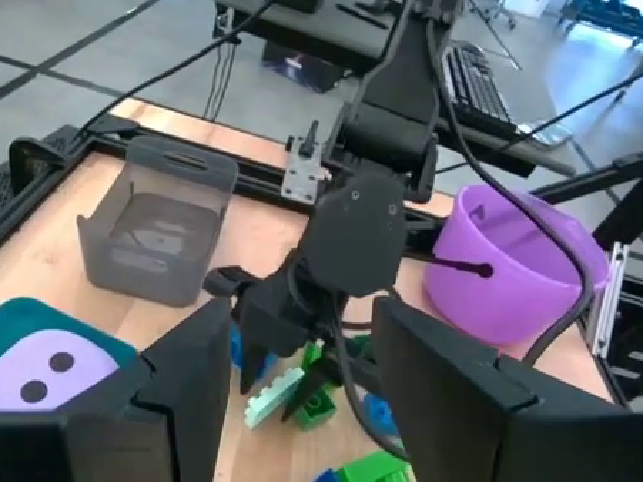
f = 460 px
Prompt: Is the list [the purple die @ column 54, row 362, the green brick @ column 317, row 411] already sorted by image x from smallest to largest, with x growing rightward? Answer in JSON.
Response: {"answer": "yes"}

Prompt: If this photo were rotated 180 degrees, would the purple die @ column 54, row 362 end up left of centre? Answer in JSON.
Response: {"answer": "no"}

